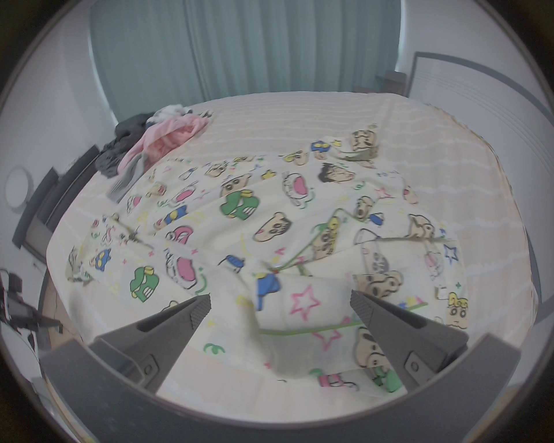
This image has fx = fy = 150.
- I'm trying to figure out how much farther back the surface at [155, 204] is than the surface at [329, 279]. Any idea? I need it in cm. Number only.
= 10.9
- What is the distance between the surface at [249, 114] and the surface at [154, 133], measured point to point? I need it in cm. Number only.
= 36.3
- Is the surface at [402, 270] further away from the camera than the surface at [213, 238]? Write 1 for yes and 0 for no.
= 0
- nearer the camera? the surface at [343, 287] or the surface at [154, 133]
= surface at [343, 287]
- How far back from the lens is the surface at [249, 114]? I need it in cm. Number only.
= 51.6
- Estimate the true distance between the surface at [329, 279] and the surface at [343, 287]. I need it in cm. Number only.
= 1.5
